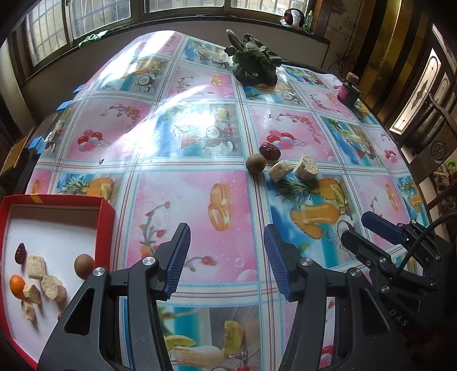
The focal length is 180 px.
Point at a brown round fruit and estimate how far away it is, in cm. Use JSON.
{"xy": [256, 162], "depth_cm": 19.5}
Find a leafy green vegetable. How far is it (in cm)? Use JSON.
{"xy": [254, 61], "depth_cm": 31.4}
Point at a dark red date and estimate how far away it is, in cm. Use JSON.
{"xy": [269, 150], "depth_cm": 21.0}
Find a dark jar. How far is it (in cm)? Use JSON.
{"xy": [348, 90], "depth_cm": 32.7}
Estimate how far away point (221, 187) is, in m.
0.20
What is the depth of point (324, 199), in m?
0.20
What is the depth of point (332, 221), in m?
0.18
